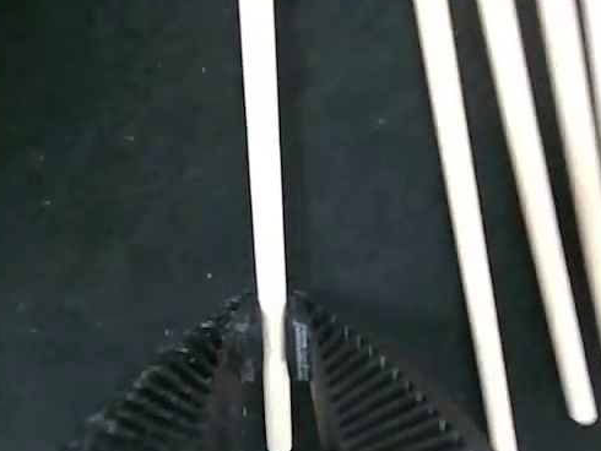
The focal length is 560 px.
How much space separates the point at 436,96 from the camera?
11.3 cm

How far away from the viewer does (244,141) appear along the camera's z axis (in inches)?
4.46

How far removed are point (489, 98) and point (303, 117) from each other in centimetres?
3.9

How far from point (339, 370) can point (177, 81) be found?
0.208ft

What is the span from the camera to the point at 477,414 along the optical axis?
13.8 cm

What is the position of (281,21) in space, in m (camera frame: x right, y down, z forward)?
(-0.004, -0.039, 0.107)

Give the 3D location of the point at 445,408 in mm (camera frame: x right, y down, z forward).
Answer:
(24, 31, 93)

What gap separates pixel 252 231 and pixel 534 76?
0.218 feet

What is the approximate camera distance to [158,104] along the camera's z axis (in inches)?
4.32

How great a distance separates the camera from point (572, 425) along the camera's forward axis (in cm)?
14.1

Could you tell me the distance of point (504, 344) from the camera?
0.133 meters

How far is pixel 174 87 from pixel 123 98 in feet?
0.033

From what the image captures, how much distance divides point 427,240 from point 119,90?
71 mm

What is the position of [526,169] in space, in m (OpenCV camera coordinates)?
(0.049, -0.012, 0.119)

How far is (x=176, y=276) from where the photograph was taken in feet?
0.397

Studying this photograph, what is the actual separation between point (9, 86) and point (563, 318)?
128 millimetres

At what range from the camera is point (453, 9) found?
109 millimetres

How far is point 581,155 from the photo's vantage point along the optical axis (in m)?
0.119
